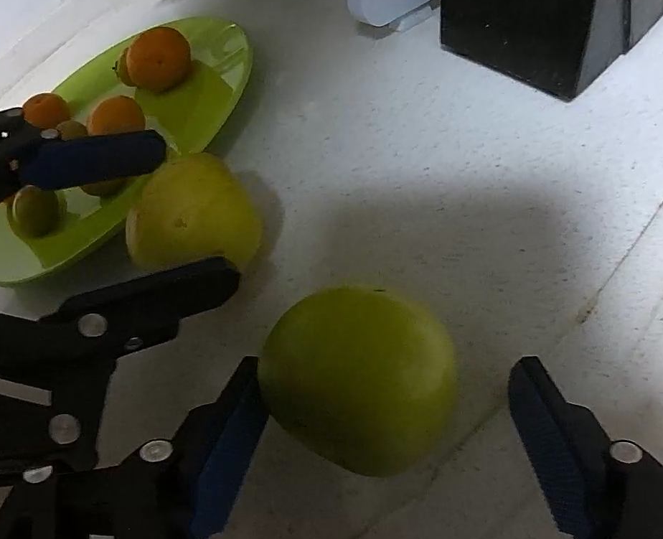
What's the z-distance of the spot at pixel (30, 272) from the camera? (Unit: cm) 17.9 centimeters.
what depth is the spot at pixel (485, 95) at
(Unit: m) 0.186 meters.
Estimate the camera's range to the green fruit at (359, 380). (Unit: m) 0.090 meters.
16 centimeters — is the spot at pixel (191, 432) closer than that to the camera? Yes.
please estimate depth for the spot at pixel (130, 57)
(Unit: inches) 9.0 inches.
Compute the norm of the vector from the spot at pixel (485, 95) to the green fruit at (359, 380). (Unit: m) 0.156 meters.
